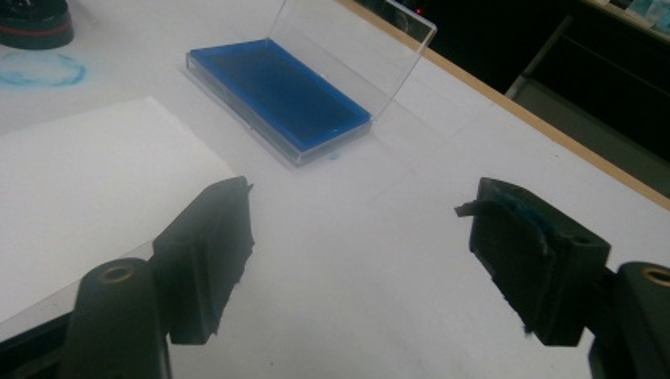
If I'm looking through this camera, how far away is point <264, 341>?
roughly 158 millimetres
Please compute the straight-line distance between point <478, 306> and point <264, 341>.
roughly 129 millimetres
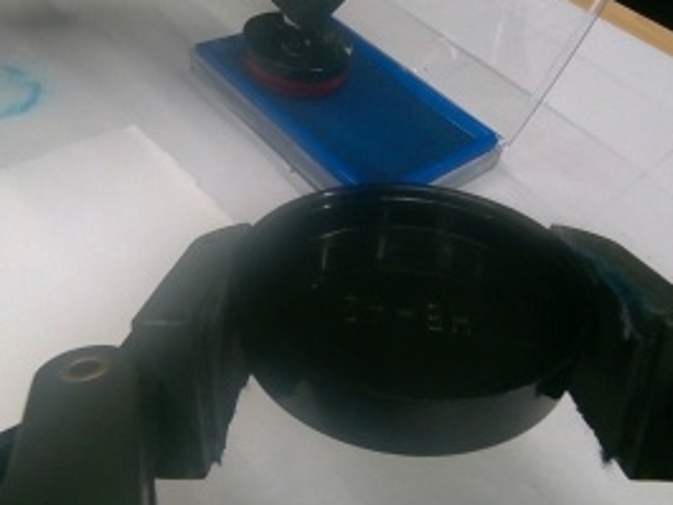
If I'm looking through this camera, how far away is point <313, 85>?
roughly 255 millimetres
Please compute the straight-line distance between point <222, 501> and point <412, 356>.
roughly 88 millimetres
